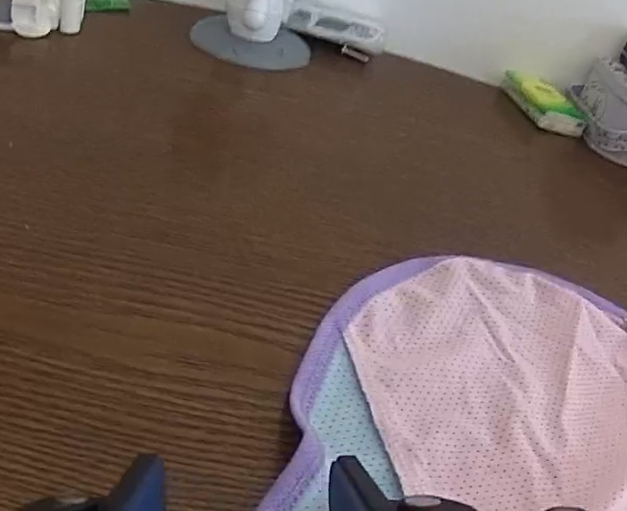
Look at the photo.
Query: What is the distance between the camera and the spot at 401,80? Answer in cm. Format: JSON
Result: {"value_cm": 49.1}
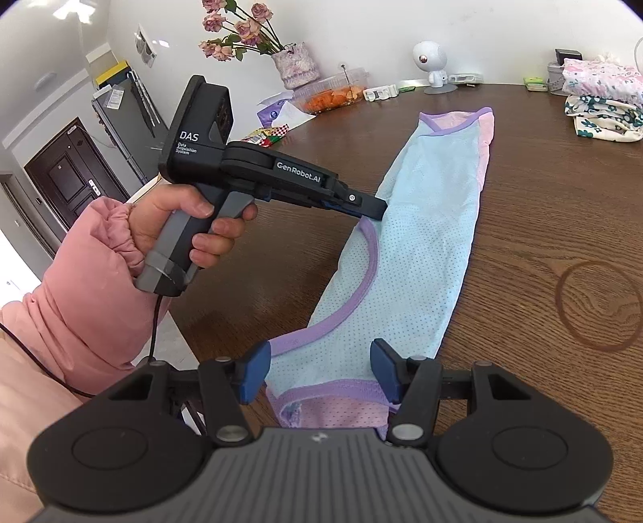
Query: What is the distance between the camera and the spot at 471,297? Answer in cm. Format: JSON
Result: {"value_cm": 19.6}
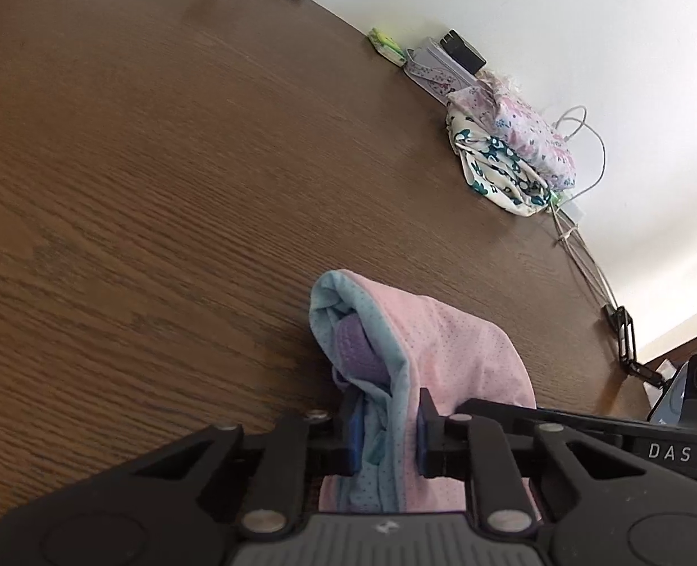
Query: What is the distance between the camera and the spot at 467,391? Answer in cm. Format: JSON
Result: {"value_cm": 17.7}
